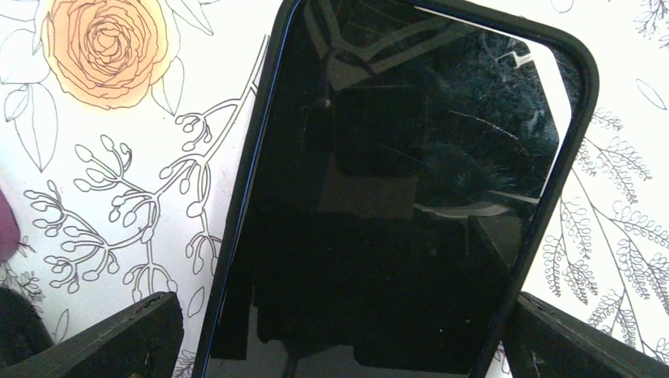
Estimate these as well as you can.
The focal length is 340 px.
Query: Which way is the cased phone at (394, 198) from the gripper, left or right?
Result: right
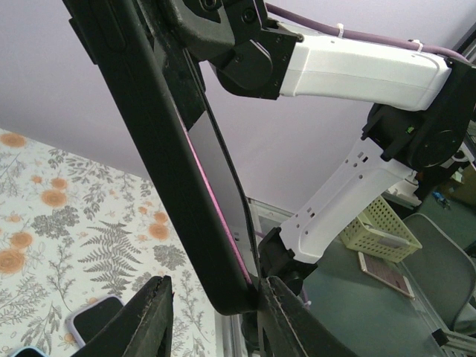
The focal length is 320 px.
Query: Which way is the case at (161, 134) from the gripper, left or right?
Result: left
